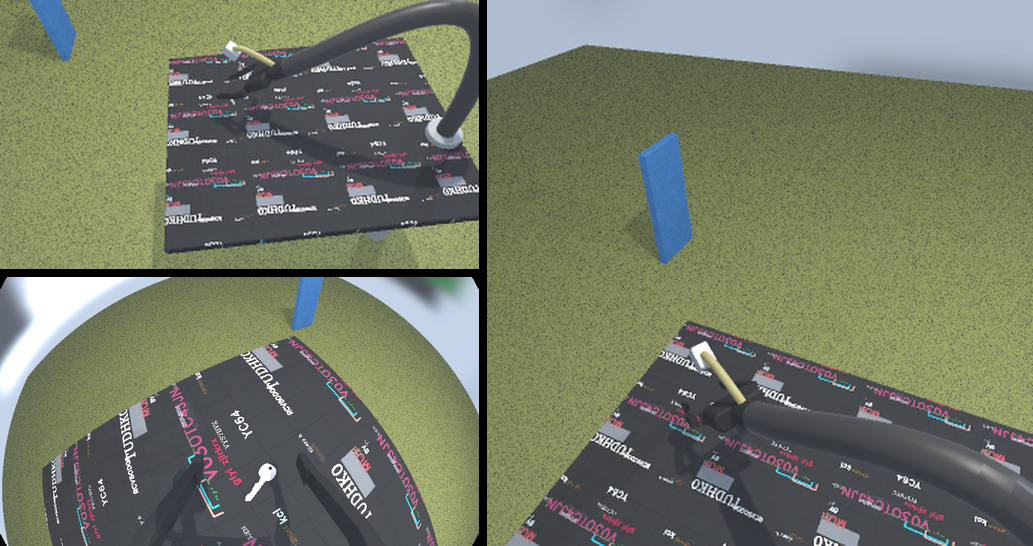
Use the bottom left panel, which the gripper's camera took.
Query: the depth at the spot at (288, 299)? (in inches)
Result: 69.6 in.
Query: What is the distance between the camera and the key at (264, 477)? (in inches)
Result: 6.7 in.
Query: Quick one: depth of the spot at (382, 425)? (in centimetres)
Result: 88.2 cm.
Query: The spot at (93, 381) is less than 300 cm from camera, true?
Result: Yes.
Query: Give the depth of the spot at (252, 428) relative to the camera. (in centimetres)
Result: 20.4 cm.
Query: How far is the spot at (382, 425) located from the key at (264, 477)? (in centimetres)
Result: 122.2 cm.
